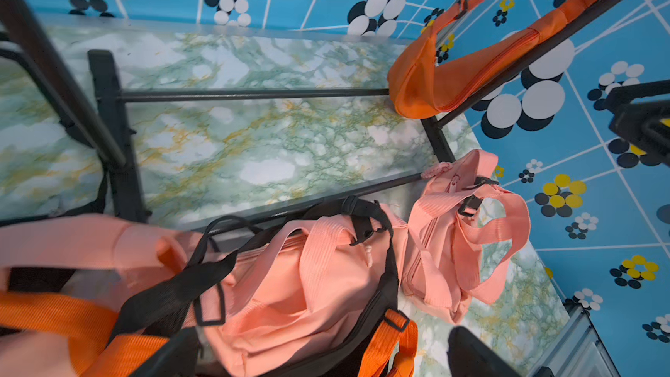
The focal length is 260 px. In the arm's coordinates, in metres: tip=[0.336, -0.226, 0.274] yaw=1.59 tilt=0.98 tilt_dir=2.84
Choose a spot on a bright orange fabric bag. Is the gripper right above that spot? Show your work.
Bright orange fabric bag: at (428, 88)
Where the gripper would land: (233, 330)
Error right in the picture ≈ 0.252 m
Error up in the picture ≈ 0.332 m
Picture right, in the arm's axes = (cos(yaw), sin(yaw)) = (cos(1.59), sin(1.59)) = (-0.019, 1.000)
Picture up, in the arm's axes = (-sin(yaw), cos(yaw)) = (-1.000, -0.019)
Move = error right * picture right + error up * picture up = 0.252 * (-0.019, 1.000) + 0.332 * (-1.000, -0.019) = (-0.337, 0.246) m
Target = tip + move = (0.336, -0.226) + (-0.337, 0.246) = (-0.001, 0.020) m
Length of the move = sqrt((-0.337)^2 + 0.246^2) = 0.417 m
Lined up (within 0.02 m)? 0.417 >= 0.02, so no
